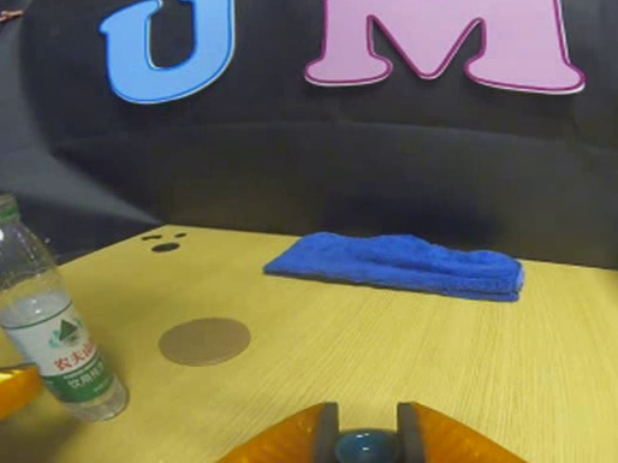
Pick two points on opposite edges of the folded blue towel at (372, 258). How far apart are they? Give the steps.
True span ≈ 39.4 cm
Edge pixels: (287, 248), (524, 277)
Span in pixels = √((524 - 287)² + (277 - 248)²) = 239 px
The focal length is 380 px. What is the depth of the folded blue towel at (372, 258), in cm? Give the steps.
Depth = focal length · true span / span in pixels = 380 · 39.4 / 239 = 62.6 cm
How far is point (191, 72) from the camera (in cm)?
53.7
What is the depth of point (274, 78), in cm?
53.3
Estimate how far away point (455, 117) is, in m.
0.516
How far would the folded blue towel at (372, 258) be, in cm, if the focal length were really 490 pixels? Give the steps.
Depth = focal length · true span / span in pixels = 490 · 39.4 / 239 = 80.8 cm
